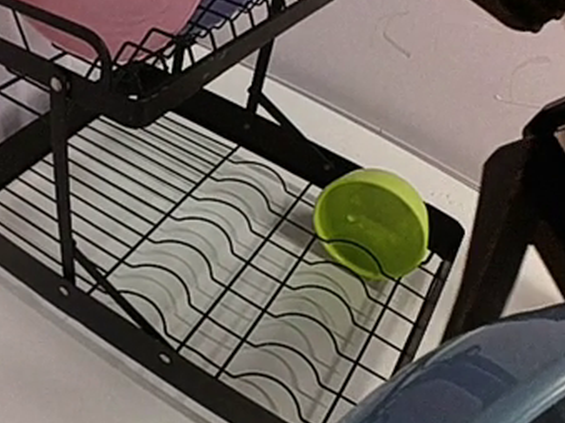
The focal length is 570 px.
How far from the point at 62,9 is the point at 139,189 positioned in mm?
245

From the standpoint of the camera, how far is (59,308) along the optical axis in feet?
1.396

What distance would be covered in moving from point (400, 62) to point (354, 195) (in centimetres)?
27.9

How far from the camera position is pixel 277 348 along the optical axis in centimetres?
45.9

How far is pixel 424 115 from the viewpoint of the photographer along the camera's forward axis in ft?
2.417

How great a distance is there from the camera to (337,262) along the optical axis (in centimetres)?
53.6

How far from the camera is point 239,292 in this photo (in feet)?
1.594

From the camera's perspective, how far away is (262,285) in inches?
19.61

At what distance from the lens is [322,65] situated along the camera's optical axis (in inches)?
30.27

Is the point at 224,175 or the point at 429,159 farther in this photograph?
the point at 429,159

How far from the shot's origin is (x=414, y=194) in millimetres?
496

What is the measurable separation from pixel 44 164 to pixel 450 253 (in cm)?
41.5

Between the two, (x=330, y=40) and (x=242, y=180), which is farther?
(x=330, y=40)

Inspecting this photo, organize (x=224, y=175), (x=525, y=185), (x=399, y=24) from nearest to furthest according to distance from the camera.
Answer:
(x=525, y=185) < (x=224, y=175) < (x=399, y=24)

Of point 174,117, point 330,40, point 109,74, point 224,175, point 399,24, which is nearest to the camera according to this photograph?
point 109,74

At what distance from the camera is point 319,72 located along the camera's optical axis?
0.776m

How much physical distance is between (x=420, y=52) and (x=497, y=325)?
0.668m

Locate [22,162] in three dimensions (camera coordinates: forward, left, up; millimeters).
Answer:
(516, 254, 51)

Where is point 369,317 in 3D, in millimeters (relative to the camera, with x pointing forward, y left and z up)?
(501, -78, -94)

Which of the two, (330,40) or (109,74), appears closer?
(109,74)

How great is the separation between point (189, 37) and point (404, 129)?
0.512m

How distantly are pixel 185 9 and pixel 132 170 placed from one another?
1.002 feet

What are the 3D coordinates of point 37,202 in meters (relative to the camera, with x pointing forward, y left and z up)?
(0.512, 0.235, 0.011)
